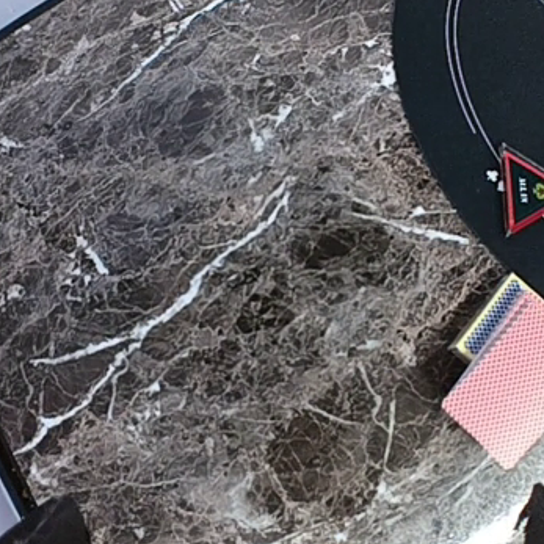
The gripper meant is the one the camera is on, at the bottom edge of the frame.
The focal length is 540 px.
Query: depth of the card deck
Answer in inches. Digits only.
Result: 12.1
Query: Lateral offset, tool tip to the card deck? Answer in inches. Digits only. Use signs: + is left.
Result: -5.6
